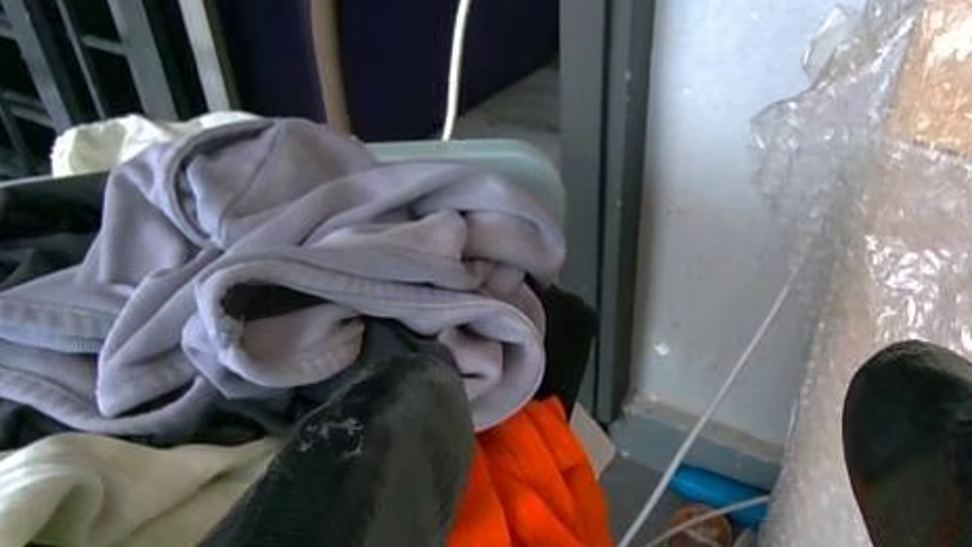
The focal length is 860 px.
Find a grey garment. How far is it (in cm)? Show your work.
Position in the image: (233, 214)
Opposite edges: (37, 280), (556, 271)
Size in the image = √((556 - 37)² + (280 - 271)²) = 519 px
Physical size ≈ 21.7 cm
Distance = focal length · physical size / size in the image = 860 · 21.7 / 519 = 36.0 cm
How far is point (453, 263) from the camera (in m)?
0.35
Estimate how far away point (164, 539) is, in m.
0.26
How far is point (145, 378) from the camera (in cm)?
30.4
